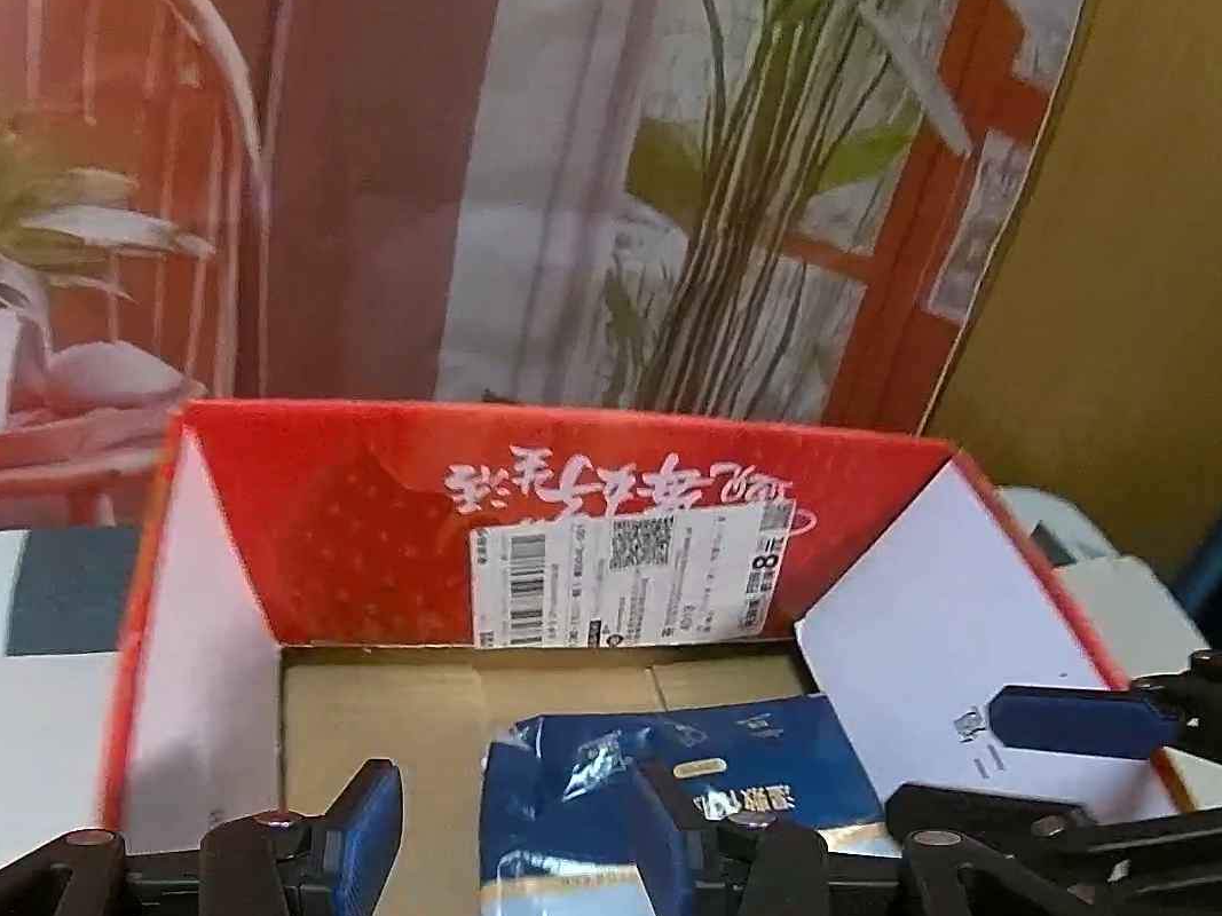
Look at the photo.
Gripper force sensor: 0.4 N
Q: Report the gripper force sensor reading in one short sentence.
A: The gripper force sensor reads 0.4 N.
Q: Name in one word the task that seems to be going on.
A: Packing
Q: At what distance from the camera does the white shipping label near column 631, row 579 appear?
A: 339 millimeters
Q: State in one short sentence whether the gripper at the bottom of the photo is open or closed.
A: The gripper is open, with a gap between its fingers.
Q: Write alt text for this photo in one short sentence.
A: Black gripper fingers with blue pads reach over an open red cardboard box holding a shiny blue package.
